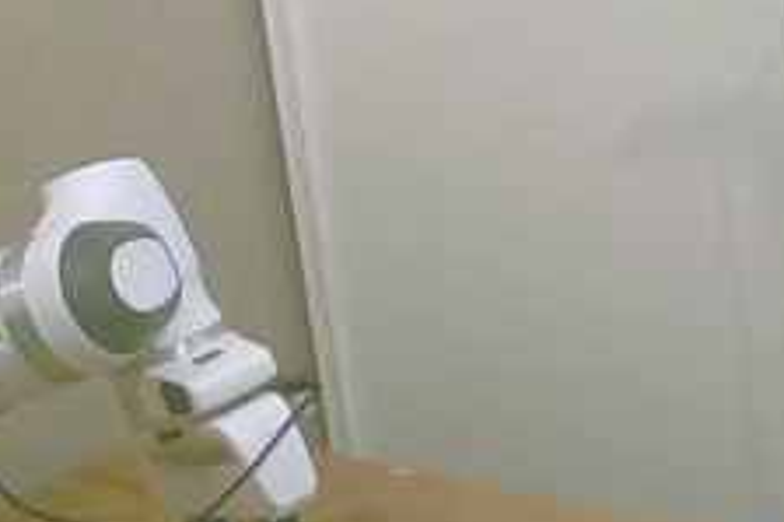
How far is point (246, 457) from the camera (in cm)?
86.6
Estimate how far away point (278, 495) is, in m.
0.868
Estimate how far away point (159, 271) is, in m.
0.865
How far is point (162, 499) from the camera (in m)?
1.018
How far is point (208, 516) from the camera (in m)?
0.992
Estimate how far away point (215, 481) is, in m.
0.928
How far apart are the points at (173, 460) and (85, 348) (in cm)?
18.3
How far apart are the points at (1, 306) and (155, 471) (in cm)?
22.8
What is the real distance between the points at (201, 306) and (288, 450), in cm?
12.1
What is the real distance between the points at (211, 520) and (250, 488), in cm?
11.9
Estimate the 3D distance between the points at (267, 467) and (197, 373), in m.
0.077
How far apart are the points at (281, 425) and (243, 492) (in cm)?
5.5
